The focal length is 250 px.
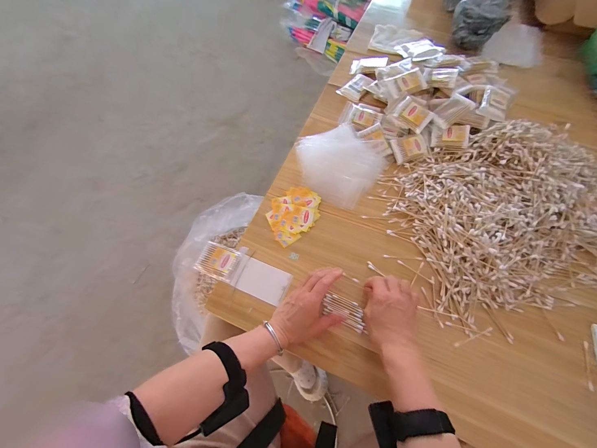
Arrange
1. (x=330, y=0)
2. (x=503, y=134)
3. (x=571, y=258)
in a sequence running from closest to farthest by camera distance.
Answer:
(x=571, y=258), (x=503, y=134), (x=330, y=0)

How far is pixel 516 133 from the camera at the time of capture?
19.16 inches

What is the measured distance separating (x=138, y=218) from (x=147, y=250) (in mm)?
143

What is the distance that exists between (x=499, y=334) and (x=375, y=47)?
2.428 ft

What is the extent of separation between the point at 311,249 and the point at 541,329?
15.50 inches

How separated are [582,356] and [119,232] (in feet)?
4.498

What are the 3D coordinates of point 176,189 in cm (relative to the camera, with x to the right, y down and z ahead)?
(-55.1, -15.6, 113.9)

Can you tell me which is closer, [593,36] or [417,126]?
[417,126]

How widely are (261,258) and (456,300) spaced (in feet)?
1.161

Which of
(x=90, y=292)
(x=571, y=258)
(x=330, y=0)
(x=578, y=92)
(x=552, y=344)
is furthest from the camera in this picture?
(x=330, y=0)

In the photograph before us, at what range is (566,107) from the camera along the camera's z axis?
569 millimetres

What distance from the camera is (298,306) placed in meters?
0.399

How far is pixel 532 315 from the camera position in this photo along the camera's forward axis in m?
0.414

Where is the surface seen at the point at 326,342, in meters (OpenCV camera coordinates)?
(0.045, 0.191, 0.407)

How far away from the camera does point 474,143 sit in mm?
524

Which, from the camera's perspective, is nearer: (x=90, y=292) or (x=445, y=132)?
(x=445, y=132)

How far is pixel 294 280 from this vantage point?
47.0 cm

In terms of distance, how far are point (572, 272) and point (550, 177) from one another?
168mm

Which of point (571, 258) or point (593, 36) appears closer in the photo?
point (571, 258)

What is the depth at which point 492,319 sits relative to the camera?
420 mm

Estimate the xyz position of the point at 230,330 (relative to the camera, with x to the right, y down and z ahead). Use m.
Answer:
(-0.124, 0.194, 0.461)

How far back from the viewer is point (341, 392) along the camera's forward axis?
793 millimetres

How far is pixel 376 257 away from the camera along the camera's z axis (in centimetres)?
47.8
